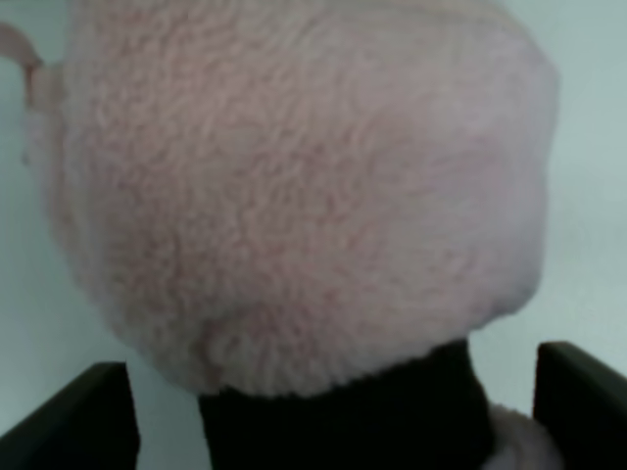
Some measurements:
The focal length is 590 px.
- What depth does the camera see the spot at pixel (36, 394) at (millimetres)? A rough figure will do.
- 124 mm
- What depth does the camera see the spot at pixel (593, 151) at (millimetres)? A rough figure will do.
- 125 mm
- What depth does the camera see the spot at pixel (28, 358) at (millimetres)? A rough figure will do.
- 123 mm
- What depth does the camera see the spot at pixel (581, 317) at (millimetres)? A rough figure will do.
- 125 mm
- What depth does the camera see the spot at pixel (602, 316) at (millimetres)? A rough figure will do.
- 125 mm
